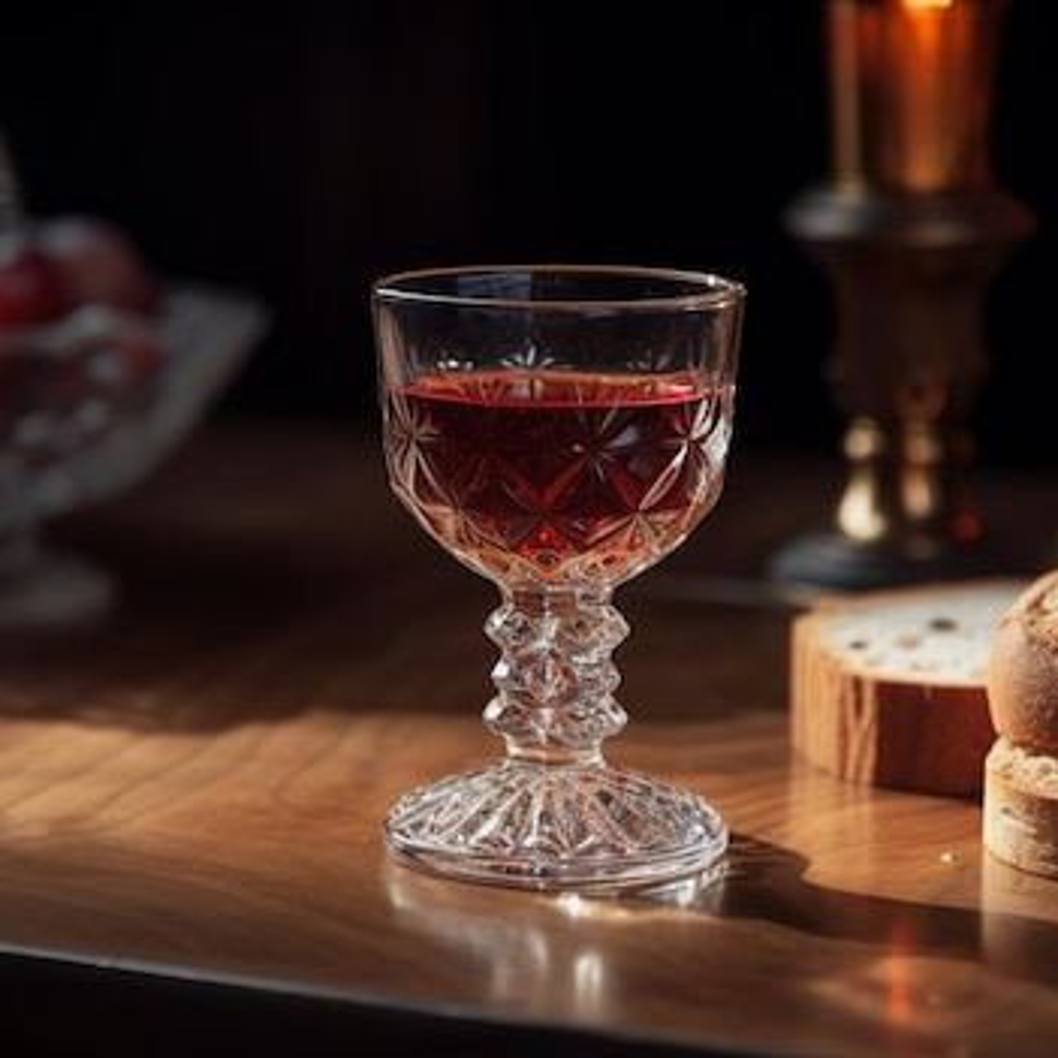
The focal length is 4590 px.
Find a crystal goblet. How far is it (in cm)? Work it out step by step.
Pixel: (559, 525)
Edges: (559, 266), (559, 887)
Apparent span = 887 - 266 = 621 px
Physical span: about 14.6 cm
Distance from the camera = focal length * physical span / apparent span = 4590 * 14.6 / 621 = 107.9 cm
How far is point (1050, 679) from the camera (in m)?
1.072
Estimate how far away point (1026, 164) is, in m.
1.696
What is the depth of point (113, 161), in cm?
181.3
